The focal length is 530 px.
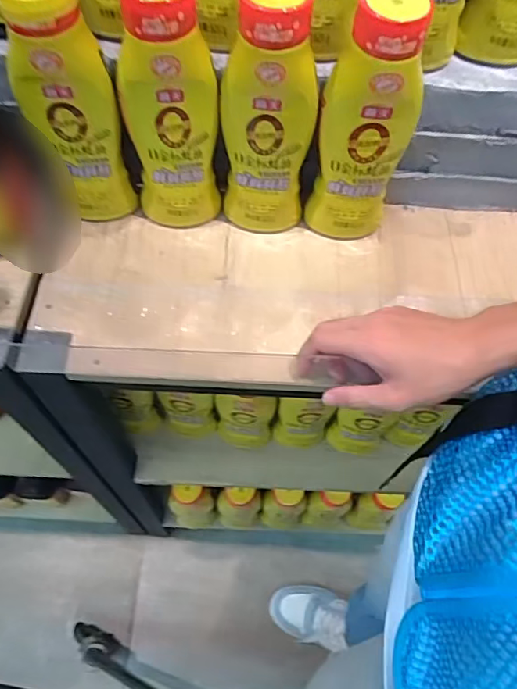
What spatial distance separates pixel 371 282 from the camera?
521 millimetres

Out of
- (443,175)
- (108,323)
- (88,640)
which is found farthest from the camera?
(88,640)

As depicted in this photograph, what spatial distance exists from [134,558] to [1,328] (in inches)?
33.64

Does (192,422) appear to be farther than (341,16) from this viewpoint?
Yes

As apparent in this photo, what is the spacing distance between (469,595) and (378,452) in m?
0.453

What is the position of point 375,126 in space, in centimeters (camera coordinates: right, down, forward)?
(9.5, -17.7, 42.8)

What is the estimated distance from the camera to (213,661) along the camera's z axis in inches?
42.53

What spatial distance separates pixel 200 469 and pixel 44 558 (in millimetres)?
628

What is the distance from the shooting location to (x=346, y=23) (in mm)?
424

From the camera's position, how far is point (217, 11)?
420mm

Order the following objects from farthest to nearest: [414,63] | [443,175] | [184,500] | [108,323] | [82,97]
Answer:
1. [184,500]
2. [443,175]
3. [108,323]
4. [82,97]
5. [414,63]

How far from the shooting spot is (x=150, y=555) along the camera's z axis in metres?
1.156

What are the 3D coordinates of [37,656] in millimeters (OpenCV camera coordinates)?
(-460, 650, 1102)

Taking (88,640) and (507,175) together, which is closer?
(507,175)

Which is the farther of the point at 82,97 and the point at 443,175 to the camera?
the point at 443,175

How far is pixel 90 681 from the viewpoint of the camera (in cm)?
106.3

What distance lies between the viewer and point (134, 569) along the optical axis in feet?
3.836

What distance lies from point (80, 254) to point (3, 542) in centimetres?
93.3

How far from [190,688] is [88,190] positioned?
1.004 metres

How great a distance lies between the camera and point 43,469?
778 millimetres

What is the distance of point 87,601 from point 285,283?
969 millimetres

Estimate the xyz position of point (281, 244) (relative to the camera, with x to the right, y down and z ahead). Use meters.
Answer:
(0.024, -0.102, 0.539)

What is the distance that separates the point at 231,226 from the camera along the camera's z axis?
0.543 metres
